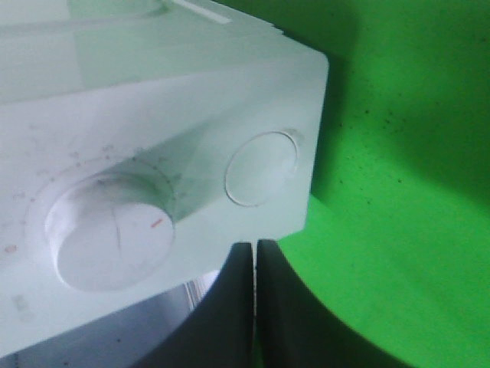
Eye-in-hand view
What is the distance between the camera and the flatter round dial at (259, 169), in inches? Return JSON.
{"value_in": 6}

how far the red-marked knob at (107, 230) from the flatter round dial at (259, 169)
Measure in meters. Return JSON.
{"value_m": 0.06}

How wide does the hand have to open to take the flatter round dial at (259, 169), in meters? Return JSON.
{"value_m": 0.03}

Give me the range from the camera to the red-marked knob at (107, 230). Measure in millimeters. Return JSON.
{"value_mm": 112}

